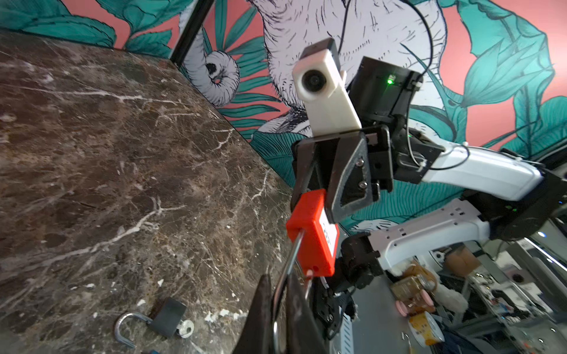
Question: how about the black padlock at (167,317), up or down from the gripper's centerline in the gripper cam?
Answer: The answer is down.

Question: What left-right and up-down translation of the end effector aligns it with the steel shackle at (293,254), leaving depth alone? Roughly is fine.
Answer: Approximately 1cm right and 1cm up.

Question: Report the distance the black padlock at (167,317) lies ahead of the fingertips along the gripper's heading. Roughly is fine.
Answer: 8cm or so.

